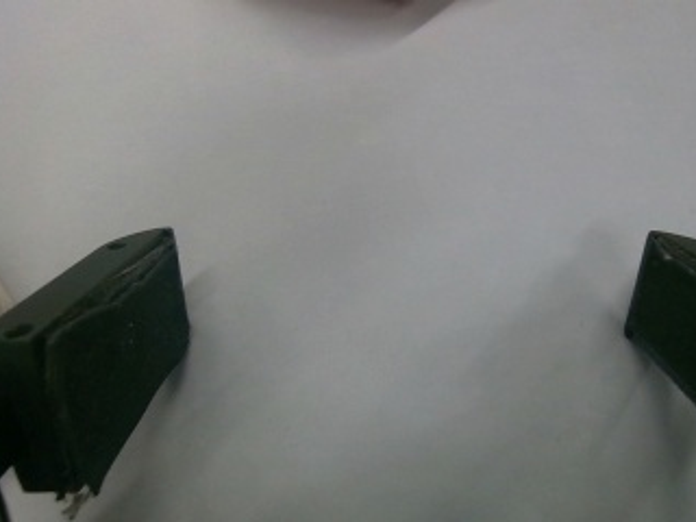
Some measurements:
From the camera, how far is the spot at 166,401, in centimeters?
9.3
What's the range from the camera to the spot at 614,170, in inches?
4.4
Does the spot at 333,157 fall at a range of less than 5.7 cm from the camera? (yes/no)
No.
